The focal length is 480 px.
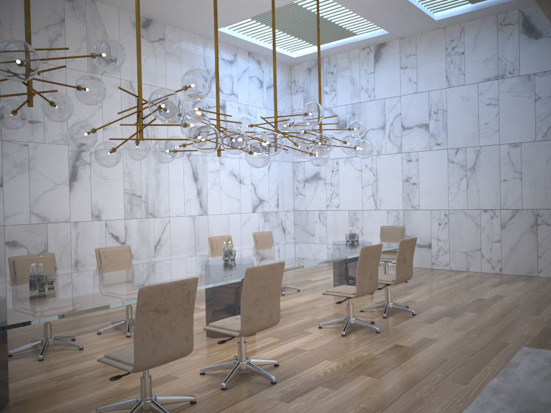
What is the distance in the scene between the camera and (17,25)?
7.15 metres

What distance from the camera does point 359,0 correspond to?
835cm

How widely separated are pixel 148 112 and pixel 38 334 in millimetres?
4672

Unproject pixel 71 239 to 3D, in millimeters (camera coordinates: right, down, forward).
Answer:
(-3322, 538, 7763)

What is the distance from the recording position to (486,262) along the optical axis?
30.8 ft

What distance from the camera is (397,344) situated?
16.3 ft

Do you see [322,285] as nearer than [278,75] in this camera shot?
Yes

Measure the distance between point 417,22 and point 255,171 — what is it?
4.69 meters

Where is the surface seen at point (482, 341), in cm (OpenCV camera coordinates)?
(216, 141, 499)

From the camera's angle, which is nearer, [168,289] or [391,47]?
[168,289]

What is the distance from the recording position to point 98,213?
8.13 meters

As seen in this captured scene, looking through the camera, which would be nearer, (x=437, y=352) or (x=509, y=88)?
(x=437, y=352)

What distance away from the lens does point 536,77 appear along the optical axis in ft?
28.7

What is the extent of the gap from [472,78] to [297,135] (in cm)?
495

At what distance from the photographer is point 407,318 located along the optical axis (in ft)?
19.7

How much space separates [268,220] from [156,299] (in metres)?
8.49

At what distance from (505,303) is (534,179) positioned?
10.5ft

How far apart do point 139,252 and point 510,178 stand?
711cm

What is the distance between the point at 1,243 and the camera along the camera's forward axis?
22.8ft

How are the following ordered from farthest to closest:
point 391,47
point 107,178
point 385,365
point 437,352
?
point 391,47, point 107,178, point 437,352, point 385,365

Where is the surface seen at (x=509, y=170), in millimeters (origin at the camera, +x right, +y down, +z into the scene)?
(4460, -691, 9081)

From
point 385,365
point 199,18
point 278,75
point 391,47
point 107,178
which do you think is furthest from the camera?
point 278,75

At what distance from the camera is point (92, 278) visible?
175 inches
